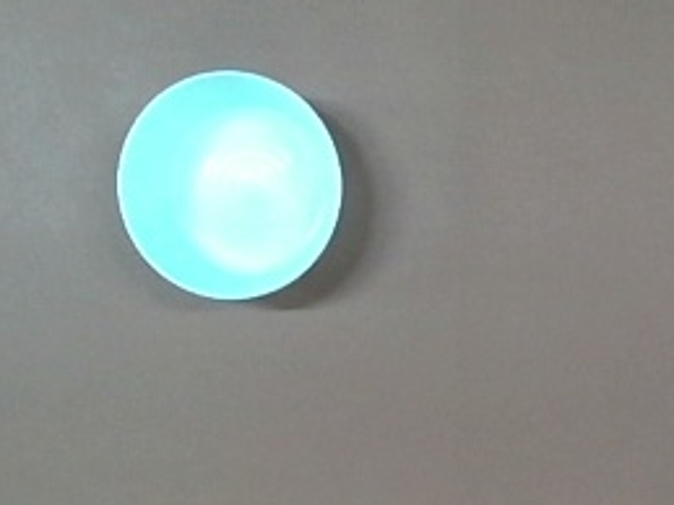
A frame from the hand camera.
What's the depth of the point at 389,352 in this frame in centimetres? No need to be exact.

roughly 58 cm

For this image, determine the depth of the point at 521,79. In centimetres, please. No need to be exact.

roughly 57 cm

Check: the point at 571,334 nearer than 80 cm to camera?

yes

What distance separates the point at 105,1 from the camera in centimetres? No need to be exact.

roughly 61 cm

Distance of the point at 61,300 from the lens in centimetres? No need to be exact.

roughly 62 cm

